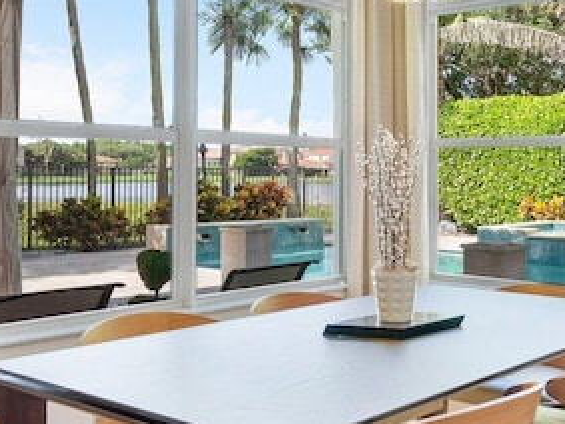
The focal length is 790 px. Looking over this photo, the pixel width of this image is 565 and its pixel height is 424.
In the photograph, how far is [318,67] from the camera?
4.50 meters

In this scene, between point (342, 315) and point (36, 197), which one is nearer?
point (342, 315)

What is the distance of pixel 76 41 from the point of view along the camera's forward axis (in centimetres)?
351

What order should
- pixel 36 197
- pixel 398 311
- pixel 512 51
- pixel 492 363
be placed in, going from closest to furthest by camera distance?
pixel 492 363 < pixel 398 311 < pixel 36 197 < pixel 512 51

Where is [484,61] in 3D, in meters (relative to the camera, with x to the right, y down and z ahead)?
(1.14, -0.85, 4.34)

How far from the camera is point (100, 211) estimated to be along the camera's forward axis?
3616 mm

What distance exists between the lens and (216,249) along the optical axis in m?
4.04

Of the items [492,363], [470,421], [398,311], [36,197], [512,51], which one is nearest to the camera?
[470,421]

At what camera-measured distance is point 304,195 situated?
443cm

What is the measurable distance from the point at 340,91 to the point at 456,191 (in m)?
0.89

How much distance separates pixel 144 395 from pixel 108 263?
78.9 inches

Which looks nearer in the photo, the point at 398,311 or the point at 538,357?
the point at 538,357

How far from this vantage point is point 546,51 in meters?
4.06

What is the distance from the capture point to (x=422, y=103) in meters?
4.45

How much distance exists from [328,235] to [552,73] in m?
1.55

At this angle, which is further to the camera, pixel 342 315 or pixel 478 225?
pixel 478 225

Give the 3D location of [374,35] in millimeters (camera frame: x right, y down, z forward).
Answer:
(523, -1007, 4451)

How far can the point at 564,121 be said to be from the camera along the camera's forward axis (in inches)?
158

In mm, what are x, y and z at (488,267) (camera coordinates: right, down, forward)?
(1163, 313, 4385)

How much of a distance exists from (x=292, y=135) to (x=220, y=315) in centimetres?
105

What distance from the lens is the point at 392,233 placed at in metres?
2.38

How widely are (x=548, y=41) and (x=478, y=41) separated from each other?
44cm

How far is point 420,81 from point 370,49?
0.34m
